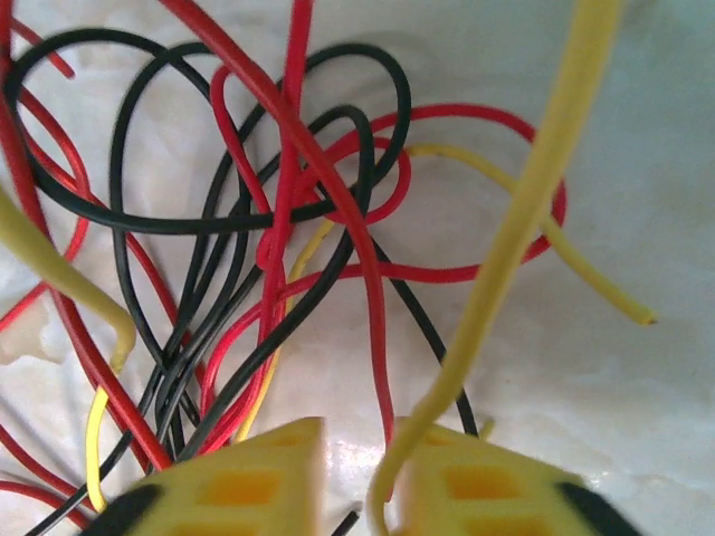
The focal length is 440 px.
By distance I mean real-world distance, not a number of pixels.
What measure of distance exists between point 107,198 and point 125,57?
0.147 ft

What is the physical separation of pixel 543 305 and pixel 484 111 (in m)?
0.052

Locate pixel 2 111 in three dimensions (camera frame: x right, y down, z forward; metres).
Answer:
(-0.062, -0.028, 0.076)

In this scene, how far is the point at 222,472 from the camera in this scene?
69mm

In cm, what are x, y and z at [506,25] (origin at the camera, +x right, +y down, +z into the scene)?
(3.7, -6.2, 10.9)

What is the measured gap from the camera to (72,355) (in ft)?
0.514

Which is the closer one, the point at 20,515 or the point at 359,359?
the point at 359,359

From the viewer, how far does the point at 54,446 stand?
0.538ft

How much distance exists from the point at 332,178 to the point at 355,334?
65 millimetres

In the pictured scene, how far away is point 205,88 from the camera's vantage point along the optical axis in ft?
0.413

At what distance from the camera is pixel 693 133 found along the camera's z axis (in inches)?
3.98

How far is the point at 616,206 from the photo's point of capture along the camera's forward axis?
107 millimetres

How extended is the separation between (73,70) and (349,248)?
0.121m

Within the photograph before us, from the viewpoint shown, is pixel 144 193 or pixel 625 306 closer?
pixel 625 306

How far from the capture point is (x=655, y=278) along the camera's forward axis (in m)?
0.107

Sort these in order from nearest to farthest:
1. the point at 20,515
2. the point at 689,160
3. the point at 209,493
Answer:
the point at 209,493
the point at 689,160
the point at 20,515

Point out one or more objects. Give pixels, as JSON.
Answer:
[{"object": "yellow cable", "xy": [525, 190]}]

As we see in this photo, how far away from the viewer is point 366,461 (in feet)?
0.432
